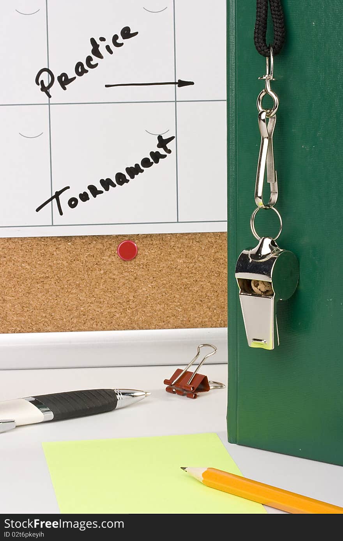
The width across the black pen grip works out to 0.011 meters.
Side to side, the width of the silver key ring is about 0.013 meters.
The estimated depth of the black pen grip from the camera is 0.386 meters.
The real-world distance between the silver metal clip located at (x=266, y=161) and the red binder clip located at (x=191, y=378) is approximately 0.126 meters.
Along the camera's viewing axis, the red binder clip located at (x=191, y=378) is 0.416 meters out.
